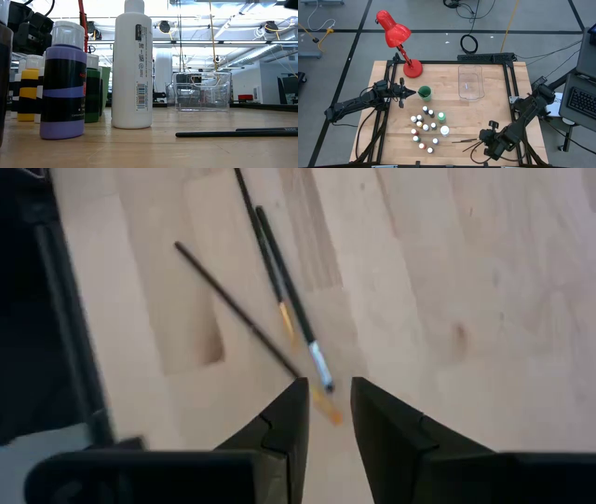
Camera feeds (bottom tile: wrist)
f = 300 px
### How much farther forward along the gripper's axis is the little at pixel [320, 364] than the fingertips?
Depth-wise, along the approach, the little at pixel [320, 364] lies in front of the fingers by 101 millimetres.

